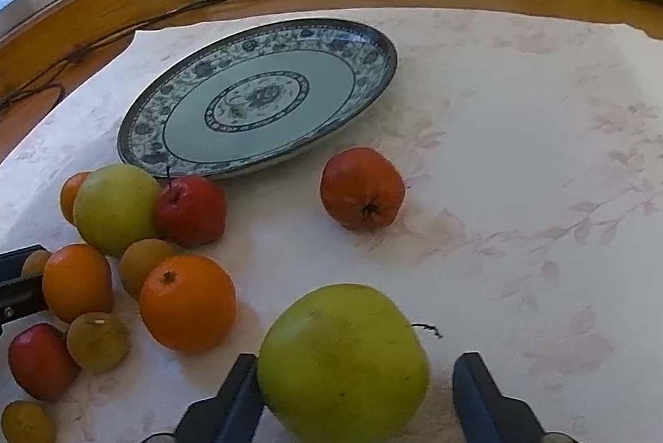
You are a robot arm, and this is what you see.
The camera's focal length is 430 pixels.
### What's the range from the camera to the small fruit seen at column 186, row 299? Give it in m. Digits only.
0.131

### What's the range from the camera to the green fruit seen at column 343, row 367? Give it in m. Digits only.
0.097

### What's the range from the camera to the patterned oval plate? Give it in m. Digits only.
0.245

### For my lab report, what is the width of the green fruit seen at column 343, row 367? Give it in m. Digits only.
0.042

